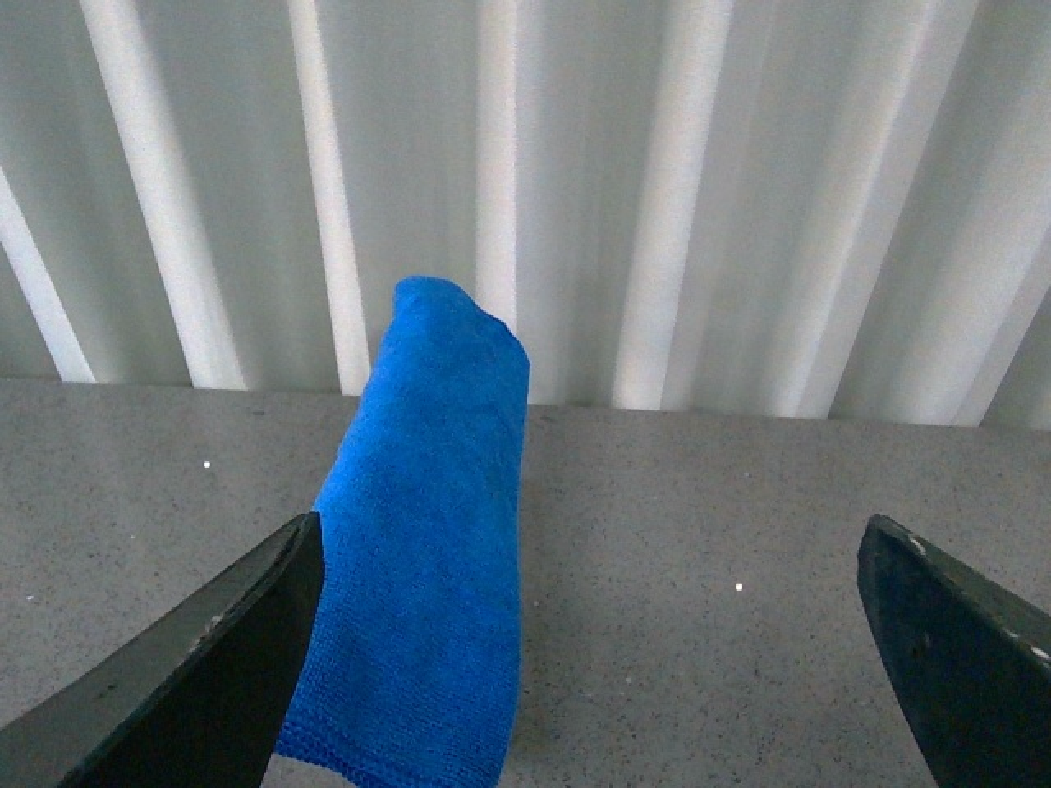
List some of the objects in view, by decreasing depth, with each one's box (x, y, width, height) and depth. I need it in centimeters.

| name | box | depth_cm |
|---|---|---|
| white curtain | [0, 0, 1051, 428] | 57.7 |
| blue towel | [276, 277, 253, 511] | 24.8 |

